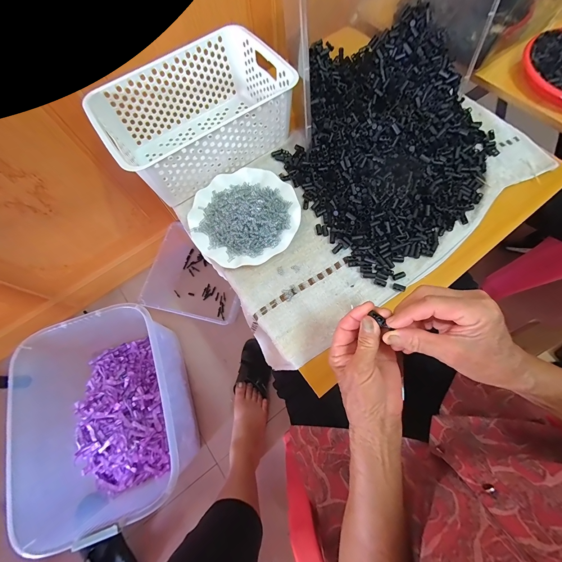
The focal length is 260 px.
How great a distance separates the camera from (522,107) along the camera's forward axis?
0.532 m

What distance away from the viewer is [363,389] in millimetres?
270

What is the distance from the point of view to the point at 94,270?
0.834 metres

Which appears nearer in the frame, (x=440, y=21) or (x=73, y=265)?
(x=440, y=21)

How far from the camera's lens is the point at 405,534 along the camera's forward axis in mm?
283

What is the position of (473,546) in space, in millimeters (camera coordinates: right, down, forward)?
(171, 235, 233)

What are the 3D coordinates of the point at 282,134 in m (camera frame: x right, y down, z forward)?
(0.004, -0.272, 0.487)

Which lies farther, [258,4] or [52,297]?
[52,297]

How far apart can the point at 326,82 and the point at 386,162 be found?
17.9cm

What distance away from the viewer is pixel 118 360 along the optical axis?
839mm

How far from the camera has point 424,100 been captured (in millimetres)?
450

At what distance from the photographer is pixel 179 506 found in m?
0.728

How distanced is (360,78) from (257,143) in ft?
0.783

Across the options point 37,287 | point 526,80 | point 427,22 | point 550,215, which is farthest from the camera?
point 37,287

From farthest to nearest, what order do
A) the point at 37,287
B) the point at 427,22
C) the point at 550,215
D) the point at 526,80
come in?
the point at 37,287, the point at 550,215, the point at 526,80, the point at 427,22

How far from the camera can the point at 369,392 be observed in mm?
270

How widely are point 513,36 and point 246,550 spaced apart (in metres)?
1.131

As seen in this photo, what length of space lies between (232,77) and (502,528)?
76.1cm

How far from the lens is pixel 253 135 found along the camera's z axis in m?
0.447

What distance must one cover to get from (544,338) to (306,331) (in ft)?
2.435

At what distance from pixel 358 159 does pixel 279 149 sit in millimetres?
156

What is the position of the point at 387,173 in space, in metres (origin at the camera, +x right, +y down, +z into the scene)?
(0.177, -0.178, 0.436)
